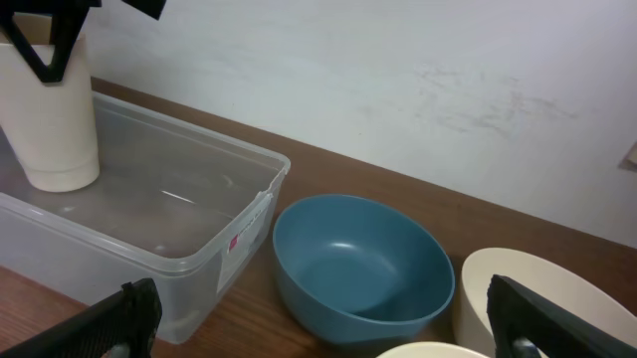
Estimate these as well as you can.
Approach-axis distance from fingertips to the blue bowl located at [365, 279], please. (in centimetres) Roughly 20.0 cm ahead of the tips.
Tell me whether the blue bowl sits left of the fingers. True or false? false
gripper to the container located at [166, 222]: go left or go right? Left.
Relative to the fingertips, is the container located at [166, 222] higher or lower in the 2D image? In the 2D image, the container located at [166, 222] appears higher than the fingertips.
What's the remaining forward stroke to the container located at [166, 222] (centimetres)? 23.6 cm more.
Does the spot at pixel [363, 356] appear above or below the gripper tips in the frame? In the frame, the spot at pixel [363, 356] is below the gripper tips.
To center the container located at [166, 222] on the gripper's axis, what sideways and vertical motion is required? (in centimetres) You'd move 17.0 cm left and 12.5 cm down.
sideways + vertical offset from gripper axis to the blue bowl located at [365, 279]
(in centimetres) Shift 5.3 cm right and 17.4 cm down.
